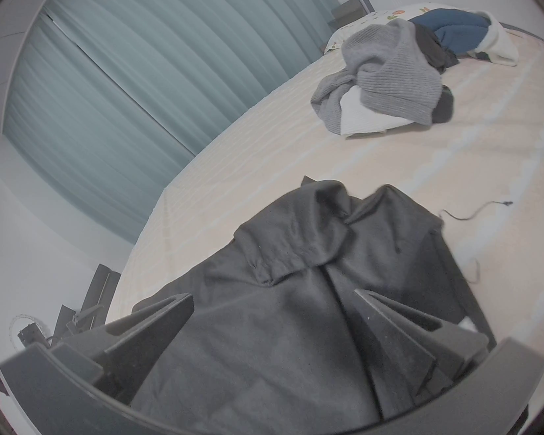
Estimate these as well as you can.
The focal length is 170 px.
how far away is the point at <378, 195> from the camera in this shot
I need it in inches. 5 inches.
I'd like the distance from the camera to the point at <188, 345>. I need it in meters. 0.17 meters.
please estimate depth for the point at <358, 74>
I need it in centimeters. 16 centimeters.
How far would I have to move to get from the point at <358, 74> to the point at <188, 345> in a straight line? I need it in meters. 0.41 meters.
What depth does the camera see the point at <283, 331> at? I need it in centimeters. 13 centimeters.
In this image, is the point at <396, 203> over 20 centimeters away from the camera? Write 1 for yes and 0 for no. 0
